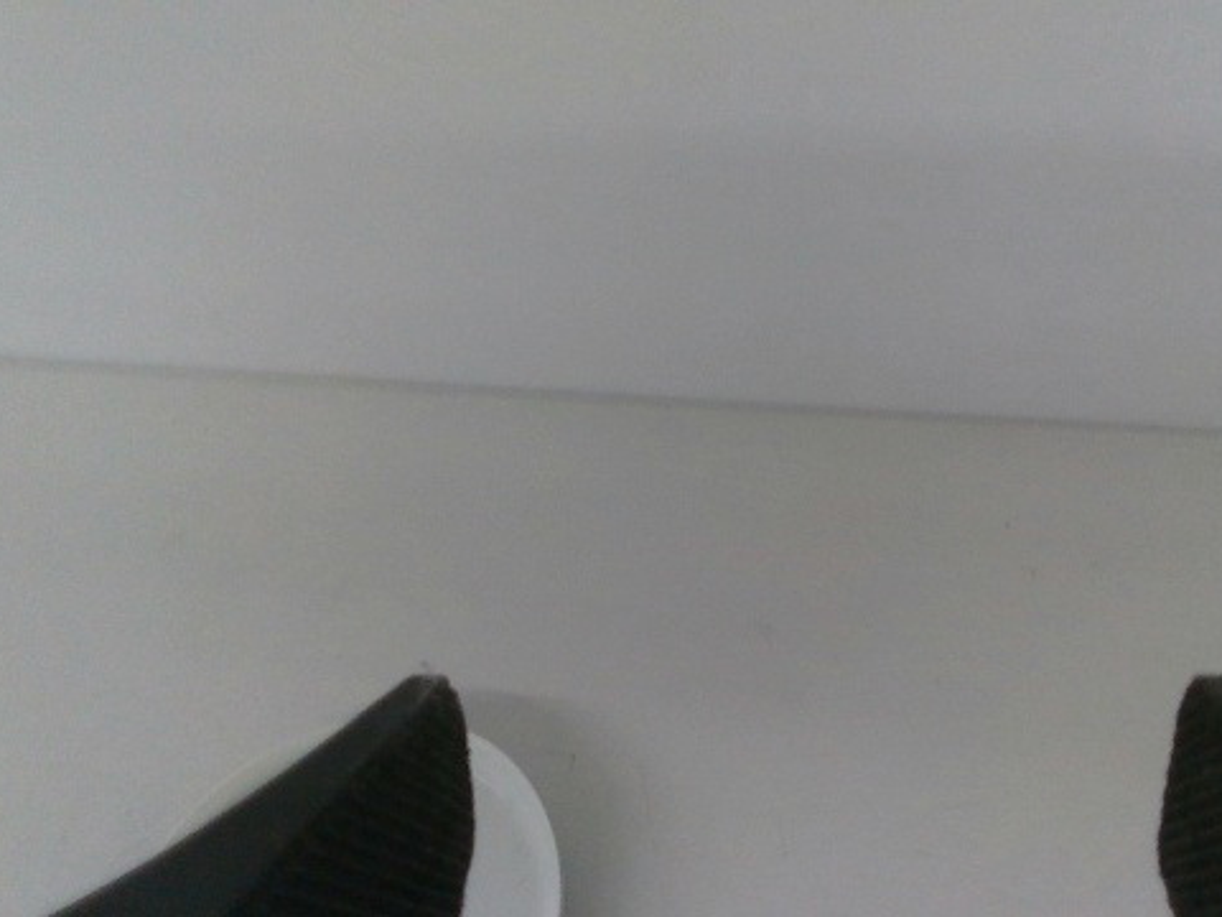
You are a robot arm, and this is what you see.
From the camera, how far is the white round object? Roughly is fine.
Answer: 49 centimeters
